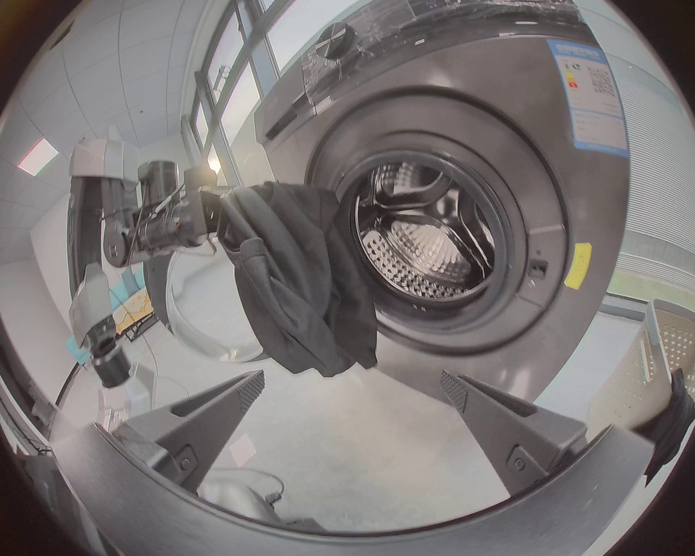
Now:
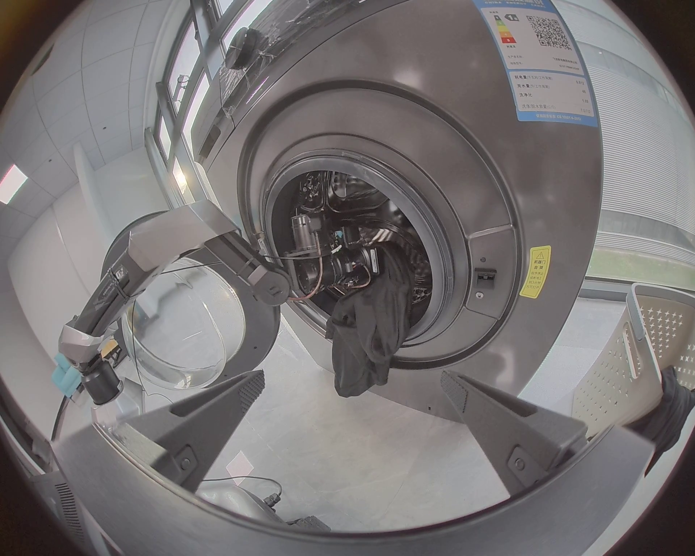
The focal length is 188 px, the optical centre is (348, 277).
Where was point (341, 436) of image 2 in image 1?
[368, 423]
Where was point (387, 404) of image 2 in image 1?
[415, 396]
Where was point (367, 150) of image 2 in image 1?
[453, 150]
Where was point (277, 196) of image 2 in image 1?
[352, 181]
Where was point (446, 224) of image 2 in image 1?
[511, 220]
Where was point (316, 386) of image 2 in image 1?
[346, 373]
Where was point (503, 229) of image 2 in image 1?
[556, 228]
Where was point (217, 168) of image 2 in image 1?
[284, 150]
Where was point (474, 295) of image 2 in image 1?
[527, 283]
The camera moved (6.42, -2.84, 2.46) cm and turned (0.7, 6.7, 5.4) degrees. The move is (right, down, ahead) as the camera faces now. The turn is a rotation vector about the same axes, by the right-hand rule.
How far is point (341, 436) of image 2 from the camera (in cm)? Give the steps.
Same point in image 1: (368, 423)
Lens distortion: too large to triangulate
Estimated depth ≈ 44.4 cm
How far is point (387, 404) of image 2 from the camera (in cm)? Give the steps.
Same point in image 1: (415, 396)
Lens distortion: too large to triangulate
Estimated depth ≈ 49.0 cm
